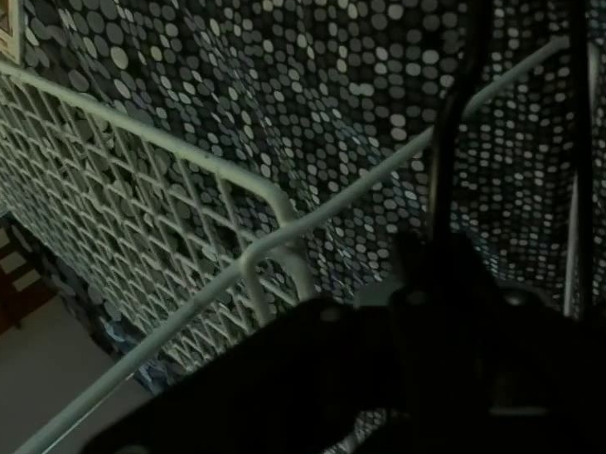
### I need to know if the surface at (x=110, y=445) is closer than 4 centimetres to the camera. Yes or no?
No.

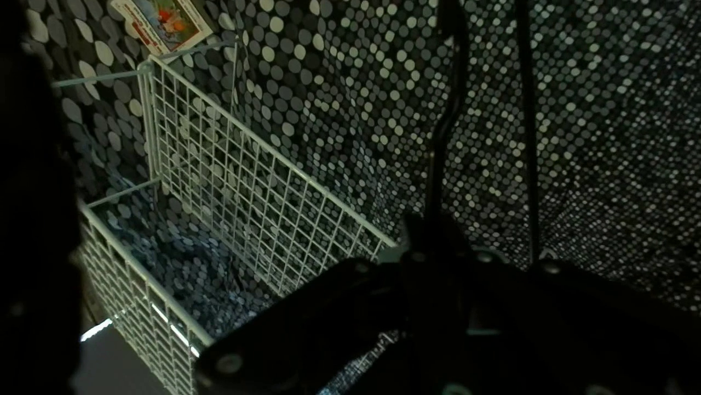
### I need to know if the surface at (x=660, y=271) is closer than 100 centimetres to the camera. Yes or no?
Yes.

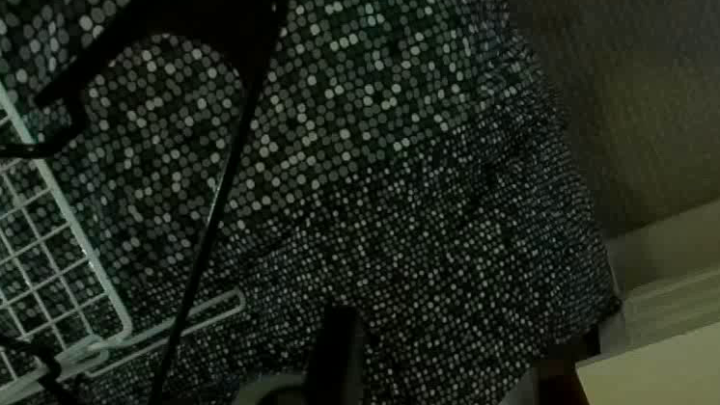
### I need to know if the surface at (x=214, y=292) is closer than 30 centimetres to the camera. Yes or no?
No.

